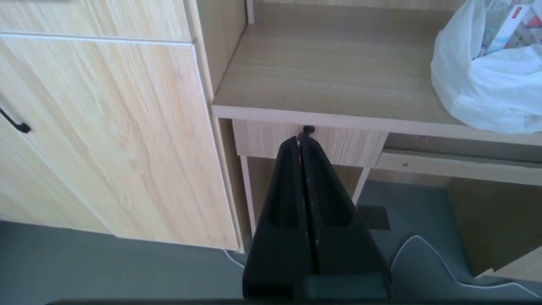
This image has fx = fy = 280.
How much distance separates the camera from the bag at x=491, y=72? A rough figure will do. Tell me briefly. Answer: Around 396 millimeters.
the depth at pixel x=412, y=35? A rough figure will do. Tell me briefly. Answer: Estimated at 655 millimeters.
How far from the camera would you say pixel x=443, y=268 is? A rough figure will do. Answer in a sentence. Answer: Its depth is about 992 millimeters.
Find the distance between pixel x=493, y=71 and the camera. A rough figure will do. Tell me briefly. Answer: Depth: 396 millimeters.
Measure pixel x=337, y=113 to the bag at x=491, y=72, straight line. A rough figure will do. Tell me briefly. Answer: approx 225 millimeters
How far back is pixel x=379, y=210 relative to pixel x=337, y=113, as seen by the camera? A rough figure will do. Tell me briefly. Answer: 661 millimeters behind.
